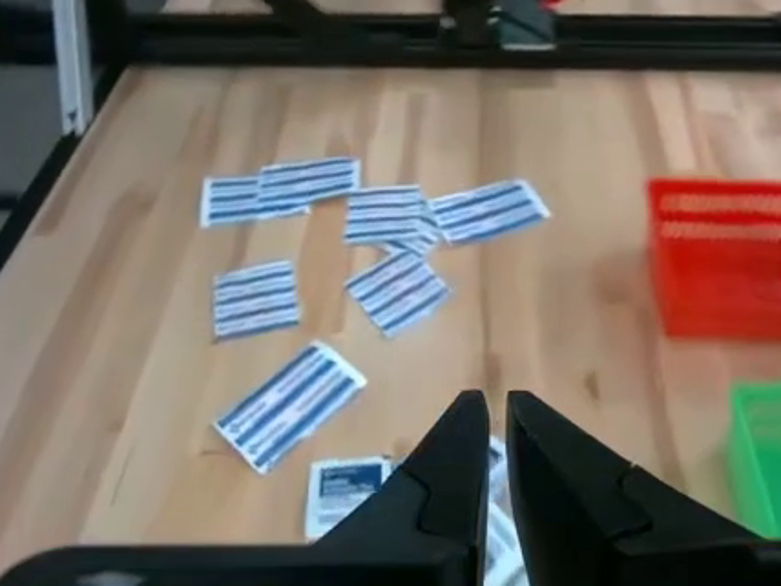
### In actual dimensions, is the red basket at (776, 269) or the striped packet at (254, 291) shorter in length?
The striped packet.

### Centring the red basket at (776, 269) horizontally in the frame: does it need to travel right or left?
Left.

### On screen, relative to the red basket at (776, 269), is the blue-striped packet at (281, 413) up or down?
Down.

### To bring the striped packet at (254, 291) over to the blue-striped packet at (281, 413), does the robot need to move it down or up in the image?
Down.

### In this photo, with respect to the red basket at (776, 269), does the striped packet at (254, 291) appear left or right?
Left.

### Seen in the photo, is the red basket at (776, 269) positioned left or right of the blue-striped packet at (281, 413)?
Right.

